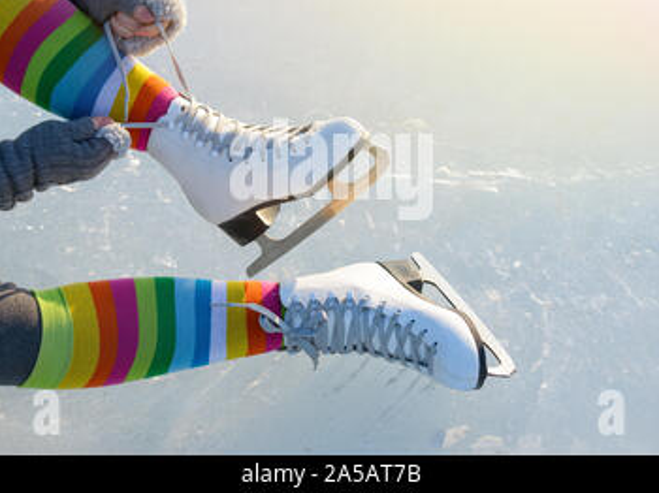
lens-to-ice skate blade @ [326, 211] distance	1.46 m
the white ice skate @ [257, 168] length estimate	0.32 m
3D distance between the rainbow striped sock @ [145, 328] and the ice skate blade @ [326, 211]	0.33 m
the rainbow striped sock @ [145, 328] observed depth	1.27 m
